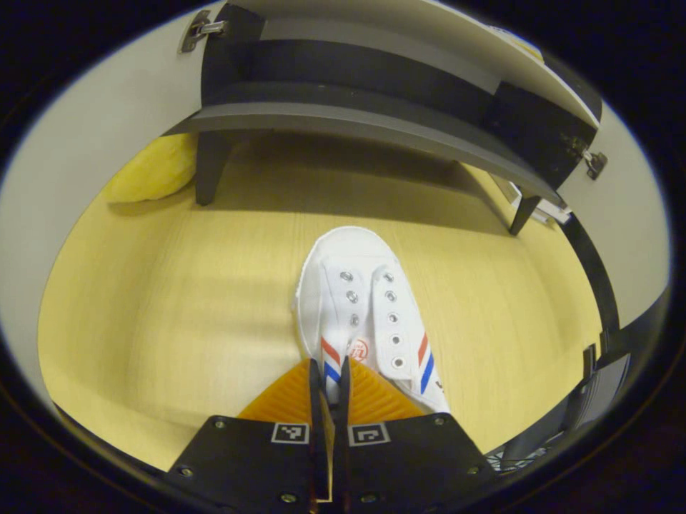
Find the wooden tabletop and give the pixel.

[171, 313]

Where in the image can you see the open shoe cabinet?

[357, 121]

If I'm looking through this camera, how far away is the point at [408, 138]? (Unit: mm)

157 millimetres or so.

